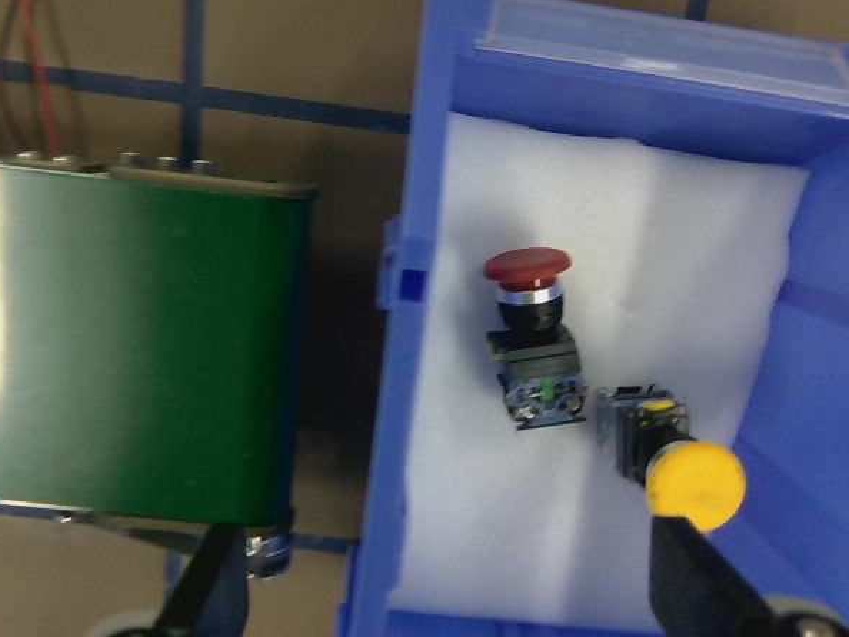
**Test item: indicate whether the yellow cap at <698, 483> is located left or right of the gripper.**
right

**What would it take, sideways and vertically, for the arm to point at the red button (mm)? Leave out the unit. Positive means right and down.**
45, -54

**Determine if the end effector, advanced 54 millimetres along its pointing direction, would still be short of the red button.**
Yes

**With 55 millimetres more along my pointing direction, would I still be short of the yellow cap at <698, 483>?**
Yes

